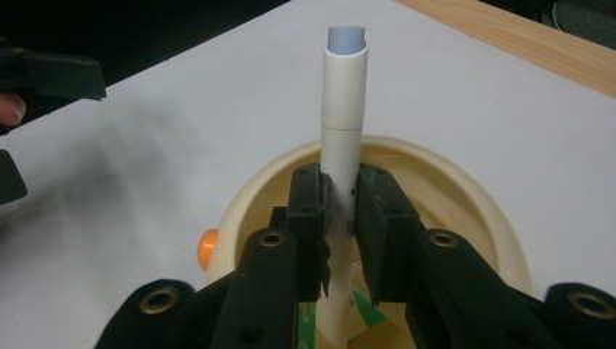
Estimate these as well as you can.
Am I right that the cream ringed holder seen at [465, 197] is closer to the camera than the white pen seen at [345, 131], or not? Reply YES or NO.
NO

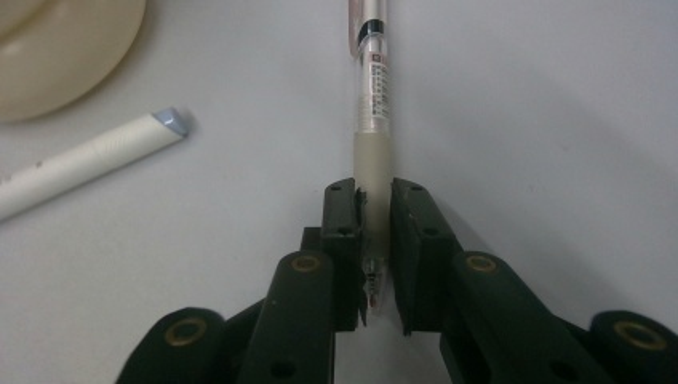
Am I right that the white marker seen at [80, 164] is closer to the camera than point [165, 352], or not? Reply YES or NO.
NO

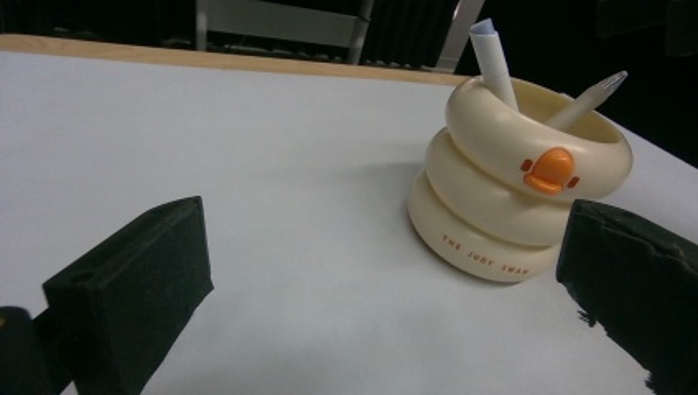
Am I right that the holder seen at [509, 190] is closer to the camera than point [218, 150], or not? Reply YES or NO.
YES

